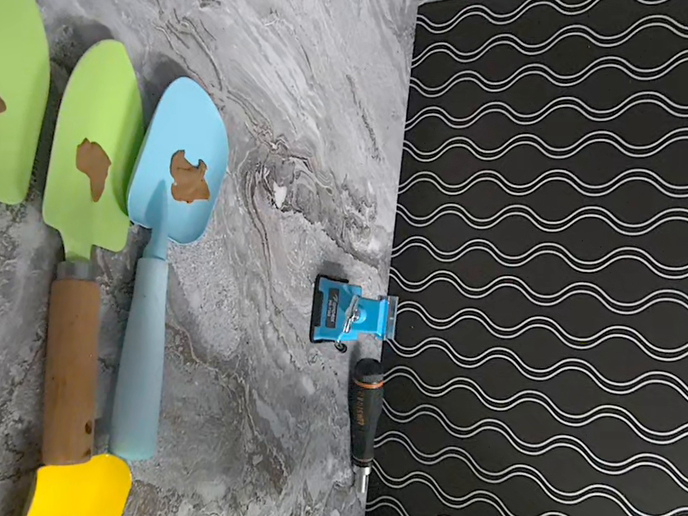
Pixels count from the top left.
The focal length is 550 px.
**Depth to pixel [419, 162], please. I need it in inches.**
30.6 in

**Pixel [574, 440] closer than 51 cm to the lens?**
no

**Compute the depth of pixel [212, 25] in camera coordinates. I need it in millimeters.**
354 mm

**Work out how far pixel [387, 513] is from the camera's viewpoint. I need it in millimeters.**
734 mm

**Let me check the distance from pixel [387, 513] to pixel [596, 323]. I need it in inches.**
13.5 in

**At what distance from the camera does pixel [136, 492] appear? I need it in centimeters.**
31.5 cm

